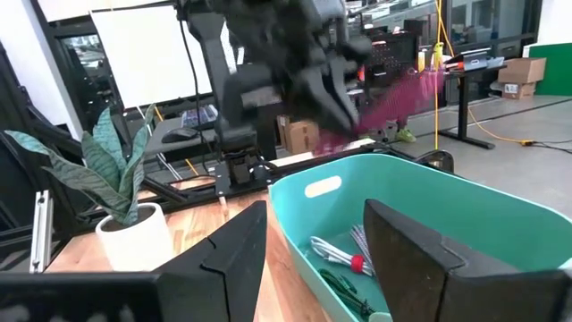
As seen in the photo, which lies farther from the camera: point column 360, row 263 or point column 54, row 93? Tell me briefly.
Probably point column 54, row 93.
closer to camera: point column 532, row 153 or point column 160, row 156? Tell me briefly.
Pretty sure it's point column 160, row 156.
What's the distance to point column 537, row 29 from the camera position? Tell me briefly.
Somewhere near 404.9 centimeters.
